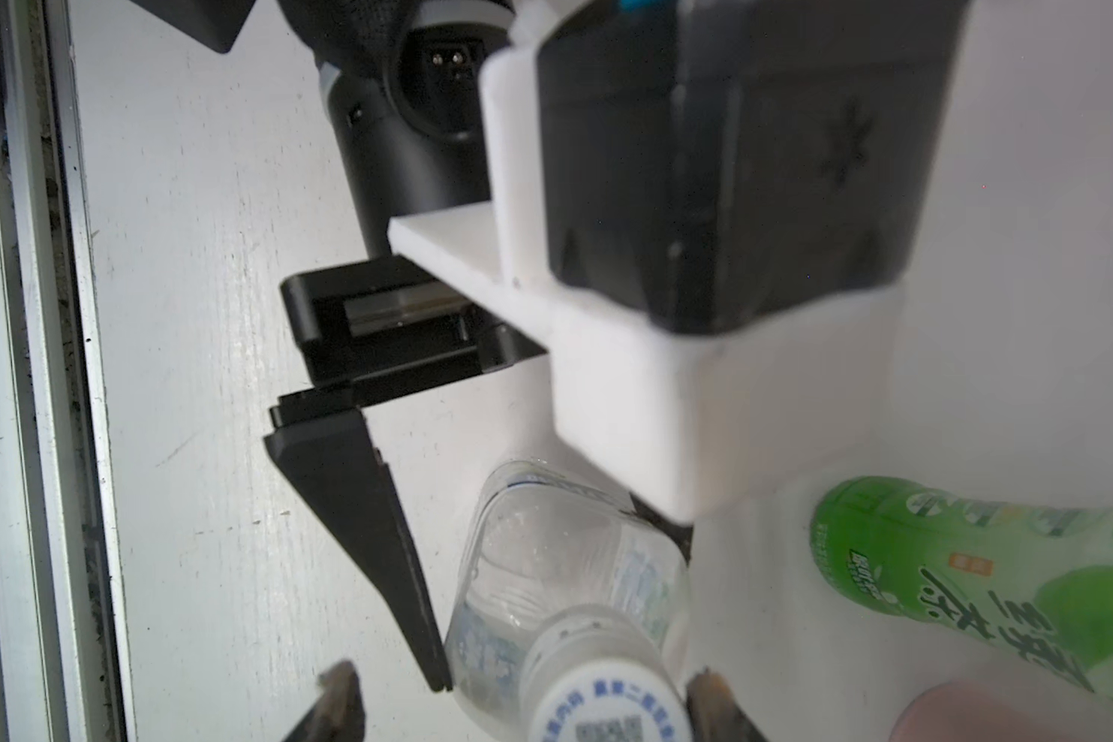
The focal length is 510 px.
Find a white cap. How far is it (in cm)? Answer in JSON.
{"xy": [607, 728], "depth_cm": 8.5}
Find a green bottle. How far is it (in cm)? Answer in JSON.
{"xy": [1097, 593], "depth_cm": 15.7}
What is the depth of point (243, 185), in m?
0.28
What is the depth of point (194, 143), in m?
0.28
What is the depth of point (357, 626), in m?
0.28
